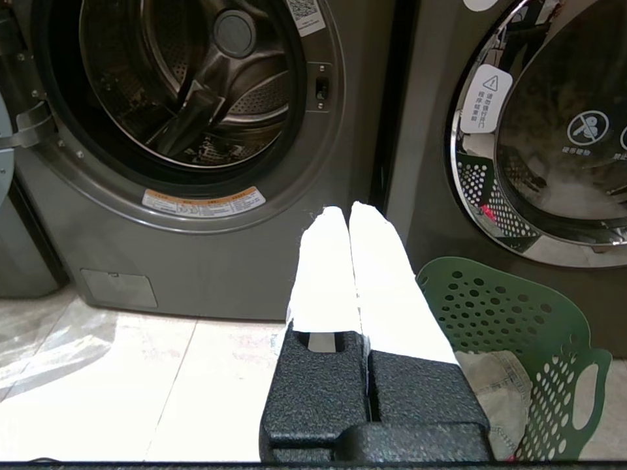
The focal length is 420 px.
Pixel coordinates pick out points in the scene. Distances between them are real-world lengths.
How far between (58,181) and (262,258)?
0.415 metres

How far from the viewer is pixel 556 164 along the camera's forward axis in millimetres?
683

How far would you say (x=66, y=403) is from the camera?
2.905ft

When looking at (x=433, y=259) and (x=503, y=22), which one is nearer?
(x=503, y=22)

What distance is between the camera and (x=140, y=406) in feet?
2.898

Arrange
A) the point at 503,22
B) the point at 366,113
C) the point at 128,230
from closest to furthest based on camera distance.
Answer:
the point at 503,22 → the point at 366,113 → the point at 128,230

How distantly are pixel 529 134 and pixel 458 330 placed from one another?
0.405 meters

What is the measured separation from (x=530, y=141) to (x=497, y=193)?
0.098 m

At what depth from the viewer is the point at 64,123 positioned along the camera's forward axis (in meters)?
0.761

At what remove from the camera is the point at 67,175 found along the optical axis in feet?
2.625

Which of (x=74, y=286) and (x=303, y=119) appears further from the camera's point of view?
(x=74, y=286)

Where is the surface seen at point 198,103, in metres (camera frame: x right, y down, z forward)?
(-0.328, -0.373, 1.205)

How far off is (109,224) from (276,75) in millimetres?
599

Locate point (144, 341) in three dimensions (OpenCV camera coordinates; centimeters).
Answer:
(-40.1, 25.0, 100.2)

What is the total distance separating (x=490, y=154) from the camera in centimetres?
67.2

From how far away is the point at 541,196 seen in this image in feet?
2.390

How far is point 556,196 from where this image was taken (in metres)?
0.727
